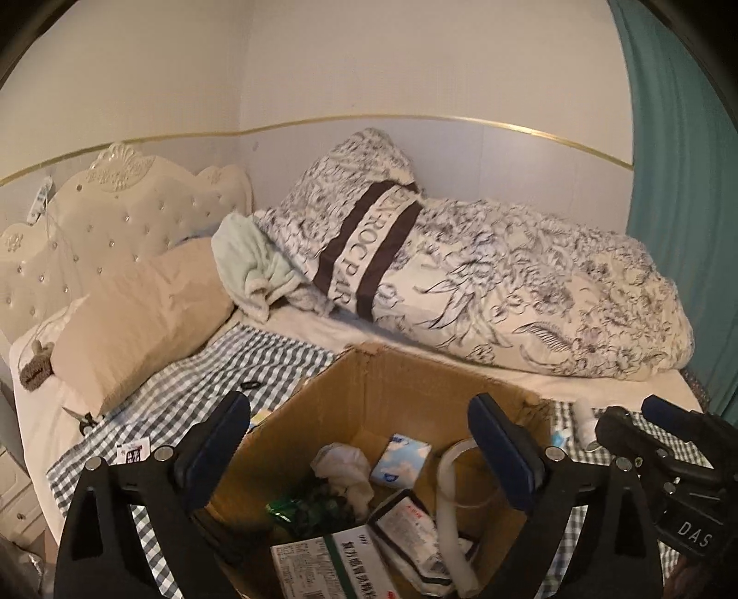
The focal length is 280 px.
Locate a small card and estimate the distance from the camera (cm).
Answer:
(132, 449), 28.0 cm

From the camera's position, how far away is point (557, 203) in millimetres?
902

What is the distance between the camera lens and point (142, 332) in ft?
1.34

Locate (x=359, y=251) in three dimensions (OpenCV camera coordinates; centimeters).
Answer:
(0.3, -12.0, 52.2)

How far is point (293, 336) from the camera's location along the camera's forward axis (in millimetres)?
604

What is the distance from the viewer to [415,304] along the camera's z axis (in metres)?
0.49

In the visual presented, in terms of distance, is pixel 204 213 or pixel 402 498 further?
pixel 204 213

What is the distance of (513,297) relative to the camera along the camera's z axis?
469 millimetres

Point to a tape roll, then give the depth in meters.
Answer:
(450, 502), 0.255 meters

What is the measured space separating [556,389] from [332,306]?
516 millimetres

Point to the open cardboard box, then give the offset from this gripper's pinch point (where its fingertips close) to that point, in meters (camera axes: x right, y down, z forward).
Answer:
[415, 383], offset (0.064, 0.039, 0.175)

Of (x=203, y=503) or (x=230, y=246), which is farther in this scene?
(x=230, y=246)

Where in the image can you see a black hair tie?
(252, 384)

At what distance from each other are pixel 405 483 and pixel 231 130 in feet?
6.04

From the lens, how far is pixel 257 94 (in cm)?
120.6

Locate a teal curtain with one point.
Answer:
[678,184]

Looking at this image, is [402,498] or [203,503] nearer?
[203,503]

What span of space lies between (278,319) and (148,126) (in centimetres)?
123.0

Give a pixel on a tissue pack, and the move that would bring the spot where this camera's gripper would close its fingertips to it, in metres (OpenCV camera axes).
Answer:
(400,459), offset (0.052, 0.138, 0.181)

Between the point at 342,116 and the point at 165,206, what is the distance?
93.0 centimetres

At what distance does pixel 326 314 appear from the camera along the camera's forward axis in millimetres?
668

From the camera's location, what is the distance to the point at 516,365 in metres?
0.47

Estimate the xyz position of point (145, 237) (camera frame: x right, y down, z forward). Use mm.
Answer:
(-921, -342, 947)
